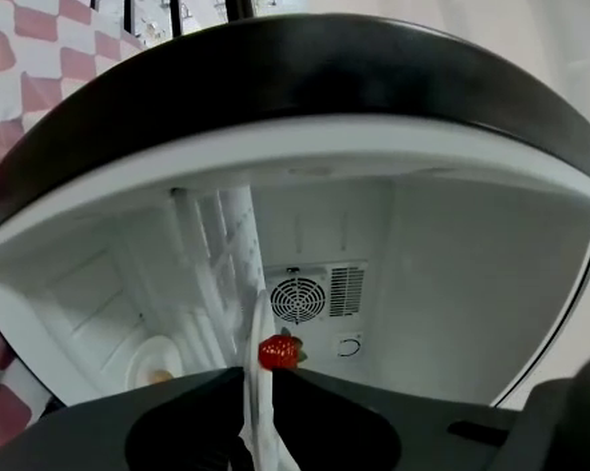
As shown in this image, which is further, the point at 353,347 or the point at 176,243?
the point at 353,347

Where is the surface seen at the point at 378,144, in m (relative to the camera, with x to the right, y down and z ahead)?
(0.016, -0.018, 0.038)

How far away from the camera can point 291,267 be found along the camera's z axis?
0.27m

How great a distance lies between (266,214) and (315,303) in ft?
0.48

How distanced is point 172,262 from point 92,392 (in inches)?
8.18

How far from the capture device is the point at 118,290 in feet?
0.67

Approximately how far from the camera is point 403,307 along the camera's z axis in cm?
23.2

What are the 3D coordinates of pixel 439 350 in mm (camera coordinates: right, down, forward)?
(148, 105, 162)

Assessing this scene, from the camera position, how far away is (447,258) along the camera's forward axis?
0.17 metres

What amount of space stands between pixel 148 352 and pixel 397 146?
36.0 centimetres

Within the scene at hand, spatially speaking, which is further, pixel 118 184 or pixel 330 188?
pixel 330 188

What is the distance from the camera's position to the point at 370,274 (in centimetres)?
28.0

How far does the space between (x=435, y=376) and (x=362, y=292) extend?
0.15 metres

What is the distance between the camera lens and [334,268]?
0.895ft

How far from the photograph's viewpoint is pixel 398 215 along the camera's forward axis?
243 millimetres

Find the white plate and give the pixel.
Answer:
[262, 428]

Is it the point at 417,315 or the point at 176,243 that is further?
the point at 176,243

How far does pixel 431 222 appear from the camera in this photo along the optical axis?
187 mm
